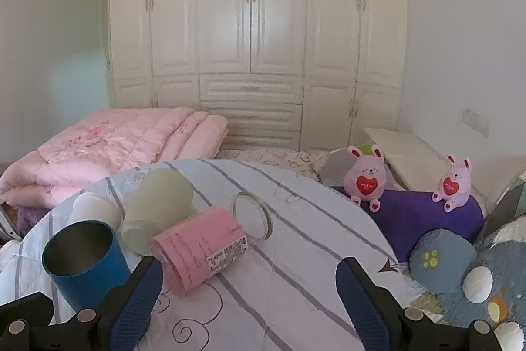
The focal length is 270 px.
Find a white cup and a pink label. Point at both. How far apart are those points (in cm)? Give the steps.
White cup: pixel (89, 205), depth ≈ 29.6 cm
Pink label: pixel (193, 250), depth ≈ 24.8 cm
Gap across the image ≈ 15.1 cm
Depth gap = 29.6 − 24.8 = 4.8 cm
Distance = √(gap across the image² + depth gap²) = √(15.1² + 4.8²) = 15.8 cm
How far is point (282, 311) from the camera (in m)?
0.25
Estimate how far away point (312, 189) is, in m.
0.45
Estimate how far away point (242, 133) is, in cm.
207.5
